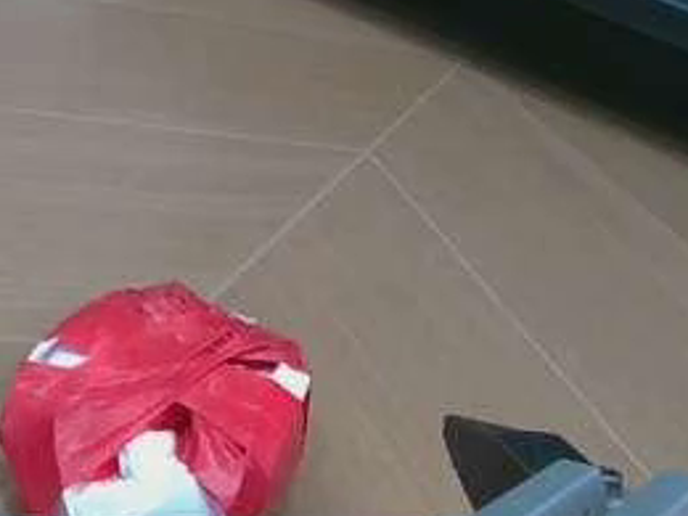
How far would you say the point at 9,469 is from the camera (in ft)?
0.763

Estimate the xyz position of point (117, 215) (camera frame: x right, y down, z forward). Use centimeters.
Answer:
(-7.6, -1.4, 34.4)

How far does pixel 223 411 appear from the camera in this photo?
215mm

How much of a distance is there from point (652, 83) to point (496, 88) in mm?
171

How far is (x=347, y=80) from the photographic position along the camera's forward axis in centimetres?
54.1

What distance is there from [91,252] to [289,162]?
129mm

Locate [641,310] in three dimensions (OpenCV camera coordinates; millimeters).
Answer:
(112, 20, 428)

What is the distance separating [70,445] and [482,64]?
48.5cm

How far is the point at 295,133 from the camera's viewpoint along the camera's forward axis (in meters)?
0.459

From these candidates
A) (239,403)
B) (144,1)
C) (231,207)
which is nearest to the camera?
(239,403)

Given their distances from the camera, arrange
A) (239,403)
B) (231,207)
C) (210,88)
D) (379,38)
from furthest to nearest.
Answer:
(379,38) → (210,88) → (231,207) → (239,403)

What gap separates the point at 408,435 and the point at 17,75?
221mm

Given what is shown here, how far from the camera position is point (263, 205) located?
39.0 centimetres

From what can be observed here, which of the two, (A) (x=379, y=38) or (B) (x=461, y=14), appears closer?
(A) (x=379, y=38)

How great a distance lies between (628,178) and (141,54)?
0.254 meters

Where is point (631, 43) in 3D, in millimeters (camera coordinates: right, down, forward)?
(209, -160, 810)

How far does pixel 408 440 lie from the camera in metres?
0.300

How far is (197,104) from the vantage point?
1.467 ft

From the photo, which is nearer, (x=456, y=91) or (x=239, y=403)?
(x=239, y=403)

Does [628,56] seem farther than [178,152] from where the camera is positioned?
Yes

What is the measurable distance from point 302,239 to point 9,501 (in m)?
0.174

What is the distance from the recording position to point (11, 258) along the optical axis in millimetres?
302

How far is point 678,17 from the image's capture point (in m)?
0.568
